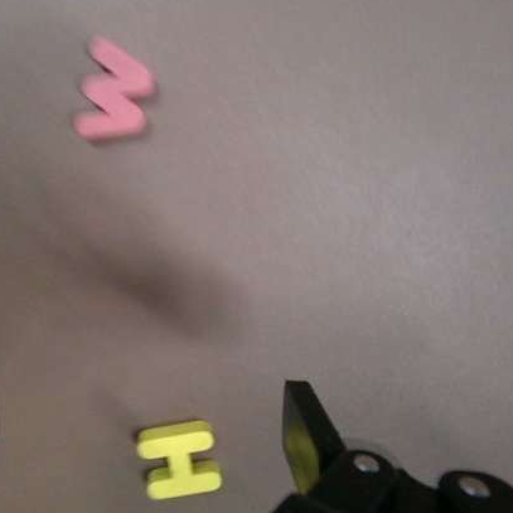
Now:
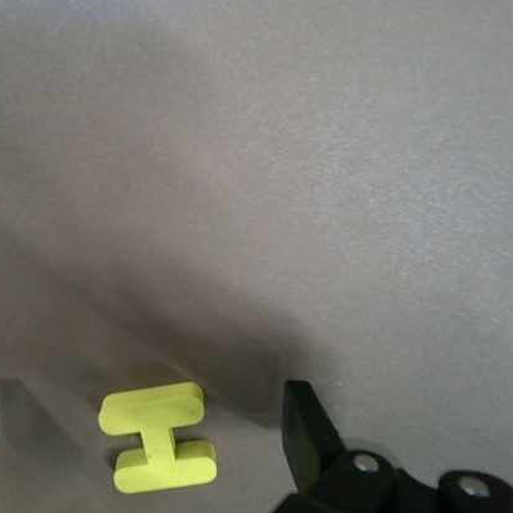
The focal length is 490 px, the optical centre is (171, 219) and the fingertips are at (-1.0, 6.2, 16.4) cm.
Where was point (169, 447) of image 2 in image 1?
[187, 466]
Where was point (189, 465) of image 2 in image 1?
[201, 478]
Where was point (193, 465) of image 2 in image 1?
[204, 478]
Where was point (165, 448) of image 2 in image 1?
[184, 466]
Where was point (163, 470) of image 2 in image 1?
[183, 482]
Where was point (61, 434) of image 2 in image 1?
[106, 458]
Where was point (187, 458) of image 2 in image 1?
[200, 473]
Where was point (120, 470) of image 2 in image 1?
[152, 483]
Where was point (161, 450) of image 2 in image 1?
[182, 468]
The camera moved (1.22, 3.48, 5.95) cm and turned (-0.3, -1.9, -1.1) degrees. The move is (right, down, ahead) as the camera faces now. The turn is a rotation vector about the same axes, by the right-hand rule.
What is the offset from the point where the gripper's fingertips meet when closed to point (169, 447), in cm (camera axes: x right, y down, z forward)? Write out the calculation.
Match in image 1: (187, 466)
Lens distortion: small
With the camera's turn undone = (187, 466) rotated by (0.3, 1.9, 1.1) degrees = (199, 464)
Disparity in x = 199 - 169 = 30 px
Pixels from centre = 199 - 171 = 28 px
Depth = (focal length × move right - pixels from centre × move ahead) / disparity = (490 × 1.22 - 28 × 5.95) / 30 = (597.8 - 166.6) / 30 = 431.2 / 30 = 14.4 cm
Right of the camera = (x - centre x) × depth / focal length = (169 - 171) × 14.4 / 490 = -0.1 cm
Down from the camera = (y - centre y) × depth / focal length = (447 - 219) × 14.4 / 490 = 6.7 cm
Offset = (right, down, depth) - fingertips = (-0.1, 6.7, 14.4) - (-1.0, 6.2, 16.4) = (0.9, 0.5, -2.0) cm
If I closed now, would that point be between the fingertips? yes
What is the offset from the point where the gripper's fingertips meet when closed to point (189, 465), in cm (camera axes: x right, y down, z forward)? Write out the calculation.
Match in image 1: (201, 478)
Lens distortion: small
With the camera's turn undone = (201, 478) rotated by (0.3, 1.9, 1.1) degrees = (212, 476)
Disparity in x = 212 - 189 = 23 px
Pixels from centre = 212 - 171 = 41 px
Depth = (focal length × move right - pixels from centre × move ahead) / disparity = (490 × 1.22 - 41 × 5.95) / 23 = (597.8 - 243.95) / 23 = 353.85 / 23 = 15.4 cm
Right of the camera = (x - centre x) × depth / focal length = (189 - 171) × 15.4 / 490 = 0.6 cm
Down from the camera = (y - centre y) × depth / focal length = (465 - 219) × 15.4 / 490 = 7.7 cm
Offset = (right, down, depth) - fingertips = (0.6, 7.7, 15.4) - (-1.0, 6.2, 16.4) = (1.6, 1.5, -1.0) cm
If I closed now, would that point be between the fingertips? maybe
